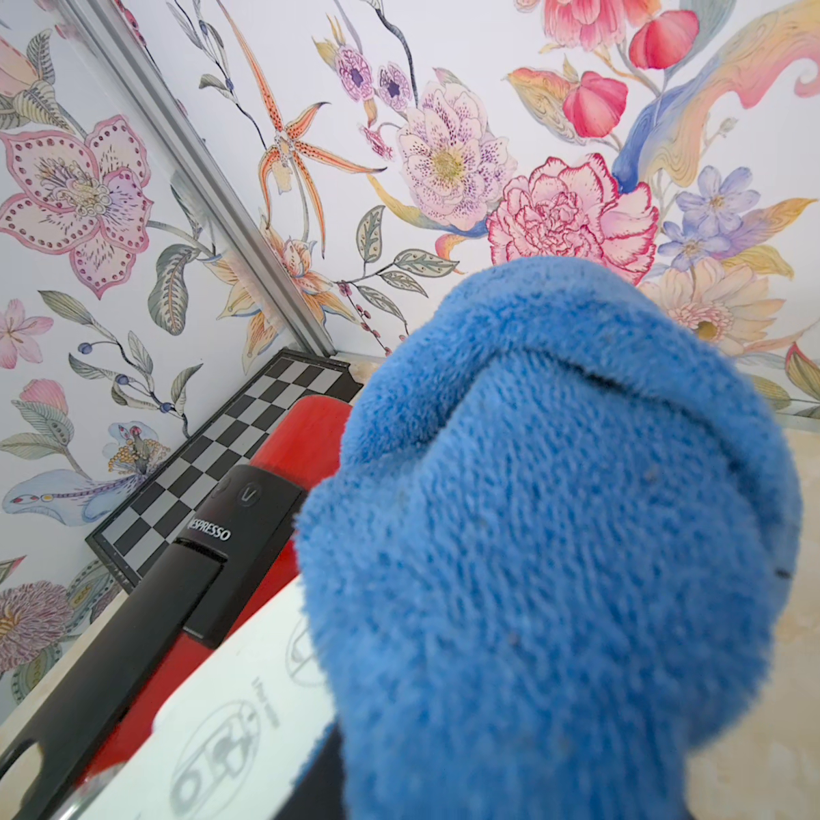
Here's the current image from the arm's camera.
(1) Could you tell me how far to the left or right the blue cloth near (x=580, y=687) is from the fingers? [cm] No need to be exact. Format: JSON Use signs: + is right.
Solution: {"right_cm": 1}
